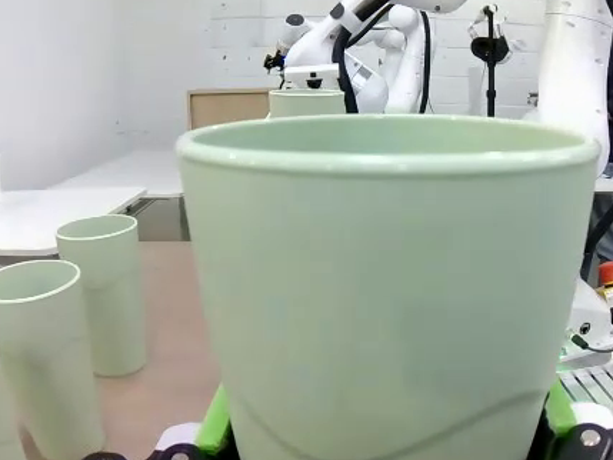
[request] quick q: the surface at (579, 50) under 470 millimetres from the cam?
A: Yes
B: No
[reply] B
[request] The surface at (563, 63) is it farther from camera than the surface at (450, 352)?
A: No
B: Yes
[reply] B
[request] Depth difference? the surface at (43, 79) vs. the surface at (159, 325).
A: 717 millimetres
B: 1544 millimetres
[reply] B
[request] Quick one: depth of the surface at (15, 42)?
A: 976 millimetres
B: 1919 millimetres
[reply] B
[request] How far off is the surface at (417, 283) from whoever took this picture?
A: 31 millimetres
B: 67 millimetres
C: 144 millimetres
D: 15 millimetres
[reply] B
[request] distance the surface at (579, 50) and the surface at (43, 79)
A: 24542 millimetres
B: 2315 millimetres
C: 5086 millimetres
D: 11172 millimetres
[reply] B
